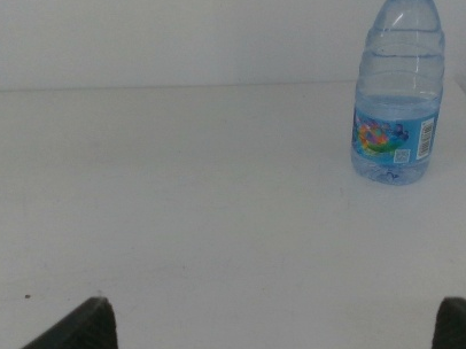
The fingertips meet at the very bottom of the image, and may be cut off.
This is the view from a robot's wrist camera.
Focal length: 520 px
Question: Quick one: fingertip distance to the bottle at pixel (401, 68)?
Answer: 31.3 cm

